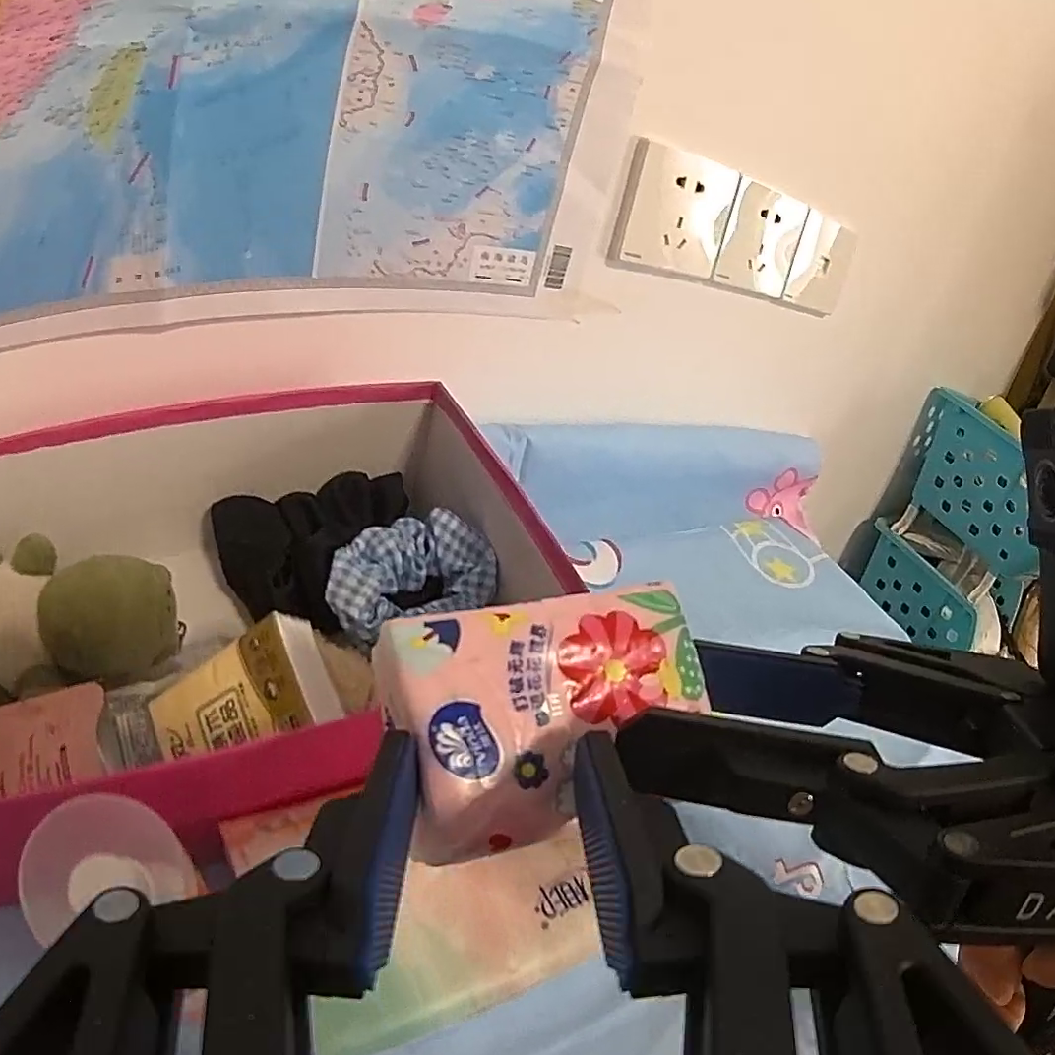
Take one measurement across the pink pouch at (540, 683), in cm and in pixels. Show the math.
Actual size: about 4.6 cm
Edge pixels: (523, 605), (569, 817)
Size in pixels = sqrt((569 - 523)^2 + (817 - 605)^2) = 217 px
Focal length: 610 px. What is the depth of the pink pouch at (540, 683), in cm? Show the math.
Distance from the camera = focal length * actual size / size in pixels = 610 * 4.6 / 217 = 12.9 cm
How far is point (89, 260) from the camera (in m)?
0.195
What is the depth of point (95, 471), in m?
0.230
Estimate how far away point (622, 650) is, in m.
0.127
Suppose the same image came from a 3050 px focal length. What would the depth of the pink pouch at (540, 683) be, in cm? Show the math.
Distance from the camera = focal length * actual size / size in pixels = 3050 * 4.6 / 217 = 64.7 cm
